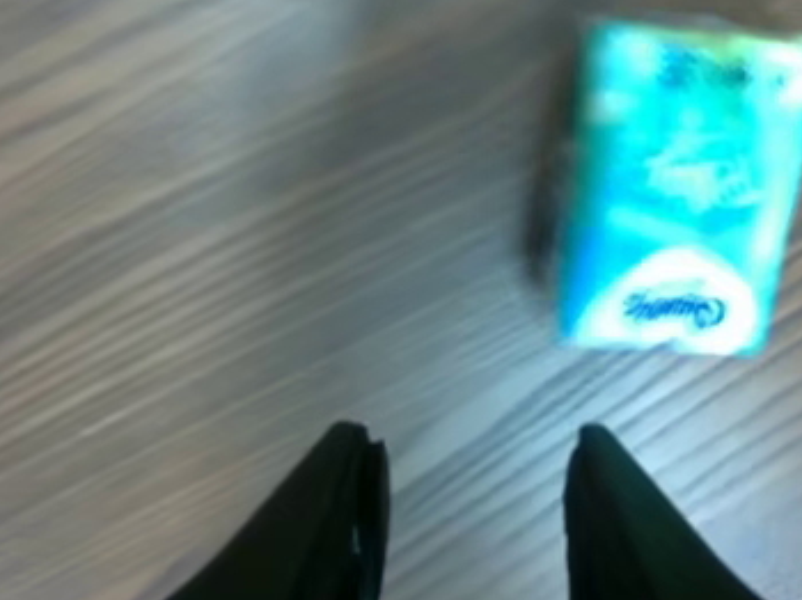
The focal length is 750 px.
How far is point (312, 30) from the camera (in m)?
0.171
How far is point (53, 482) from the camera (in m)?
0.201
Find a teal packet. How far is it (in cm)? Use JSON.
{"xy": [700, 95], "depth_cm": 15.6}
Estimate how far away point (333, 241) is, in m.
0.187
